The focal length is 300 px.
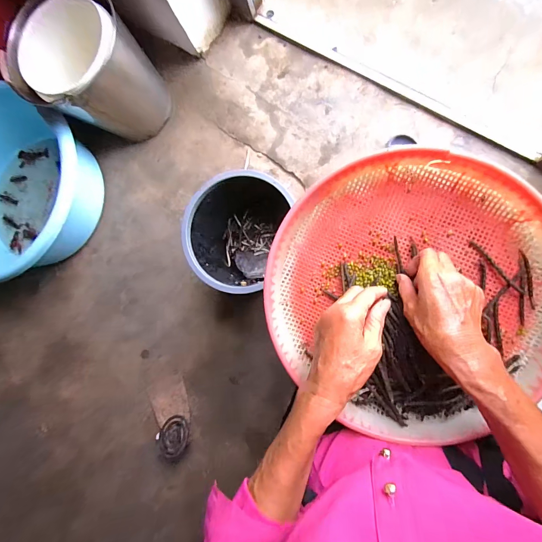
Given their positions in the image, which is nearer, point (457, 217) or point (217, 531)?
point (217, 531)

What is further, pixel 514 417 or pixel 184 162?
pixel 184 162

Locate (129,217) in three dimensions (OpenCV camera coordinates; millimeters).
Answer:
(-451, -174, 997)

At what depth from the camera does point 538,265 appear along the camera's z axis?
333 millimetres

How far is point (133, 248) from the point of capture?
1005 mm

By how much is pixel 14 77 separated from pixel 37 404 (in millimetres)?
962

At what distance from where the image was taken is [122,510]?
955 mm

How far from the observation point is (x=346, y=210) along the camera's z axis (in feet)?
1.315

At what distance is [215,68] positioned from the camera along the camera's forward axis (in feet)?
3.044

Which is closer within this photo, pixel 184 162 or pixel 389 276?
pixel 389 276

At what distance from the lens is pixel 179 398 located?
916 mm

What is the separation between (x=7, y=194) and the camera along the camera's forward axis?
1110mm

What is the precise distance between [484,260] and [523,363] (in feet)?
0.429

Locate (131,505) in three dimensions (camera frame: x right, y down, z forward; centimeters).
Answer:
(-41.5, 70.5, 95.8)

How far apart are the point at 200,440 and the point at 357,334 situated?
0.809 metres

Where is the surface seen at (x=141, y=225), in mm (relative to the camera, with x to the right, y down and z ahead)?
(-417, -150, 999)

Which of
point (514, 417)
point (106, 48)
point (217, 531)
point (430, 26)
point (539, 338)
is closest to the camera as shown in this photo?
point (514, 417)

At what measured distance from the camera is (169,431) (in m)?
0.876

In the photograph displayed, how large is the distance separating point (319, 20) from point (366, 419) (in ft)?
3.445

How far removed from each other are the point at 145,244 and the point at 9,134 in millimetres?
640

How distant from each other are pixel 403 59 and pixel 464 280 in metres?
0.789

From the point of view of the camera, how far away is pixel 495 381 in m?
0.267

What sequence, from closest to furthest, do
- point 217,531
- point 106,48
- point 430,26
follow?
point 217,531 < point 106,48 < point 430,26
